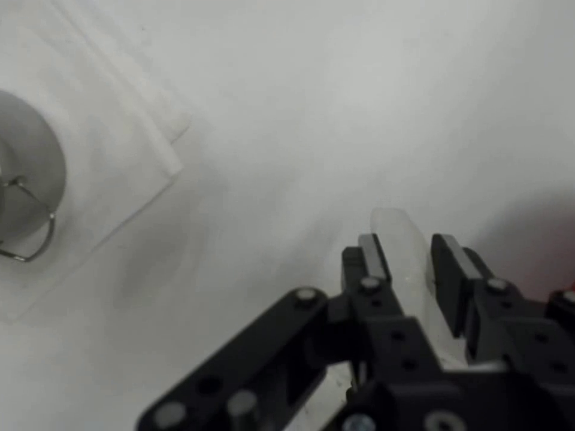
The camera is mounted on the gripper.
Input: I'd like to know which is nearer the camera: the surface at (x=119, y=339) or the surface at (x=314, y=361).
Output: The surface at (x=314, y=361)
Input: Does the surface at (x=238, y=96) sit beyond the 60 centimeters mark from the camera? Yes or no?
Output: No
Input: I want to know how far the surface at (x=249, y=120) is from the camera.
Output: 27.0 centimeters
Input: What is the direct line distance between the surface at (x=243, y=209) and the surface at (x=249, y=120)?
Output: 5.5 centimeters
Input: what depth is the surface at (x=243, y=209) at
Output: 28.0 centimeters
